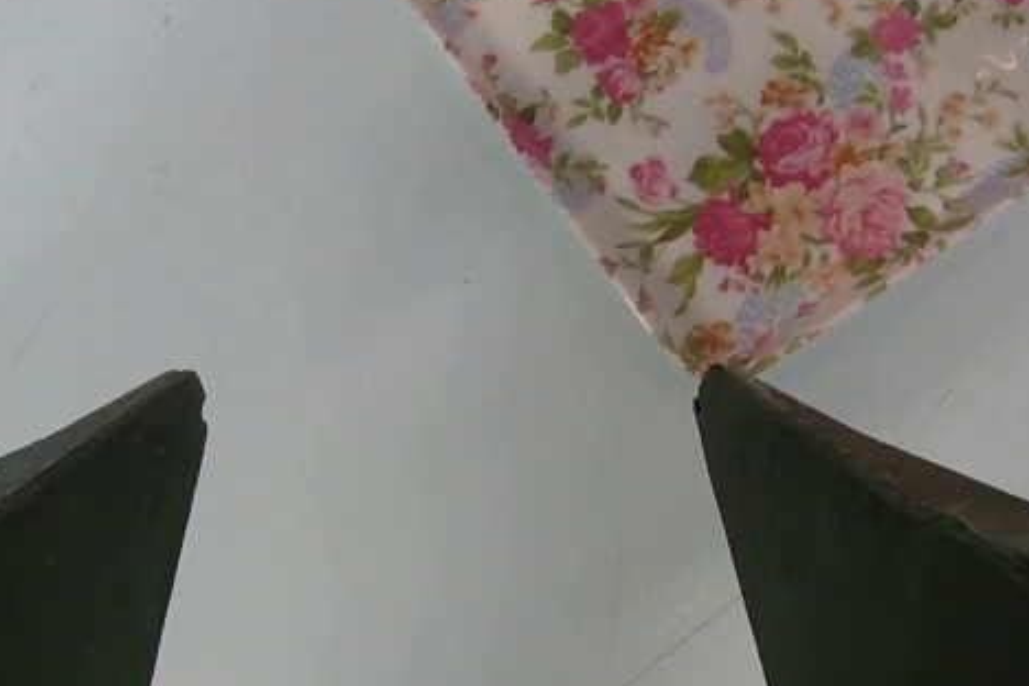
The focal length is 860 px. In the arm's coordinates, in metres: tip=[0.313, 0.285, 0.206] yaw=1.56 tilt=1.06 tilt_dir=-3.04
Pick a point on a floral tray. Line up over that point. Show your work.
Floral tray: at (777, 42)
Going straight down, the gripper lands at: (551, 406)
Gap right in the picture: about 0.090 m
Gap up in the picture: about 0.135 m
Picture right, in the arm's axes = (cos(yaw), sin(yaw)) = (cos(1.56), sin(1.56)) = (0.011, 1.000)
Picture up, in the arm's axes = (-sin(yaw), cos(yaw)) = (-1.000, 0.011)
Move = gap right * picture right + gap up * picture up = 0.090 * (0.011, 1.000) + 0.135 * (-1.000, 0.011) = (-0.134, 0.091) m
New position = tip + move = (0.313, 0.285) + (-0.134, 0.091) = (0.179, 0.376) m
Distance to move = sqrt((-0.134)^2 + 0.091^2) = 0.162 m
Lined up to begin with (within 0.02 m)? 0.162 >= 0.02, so no
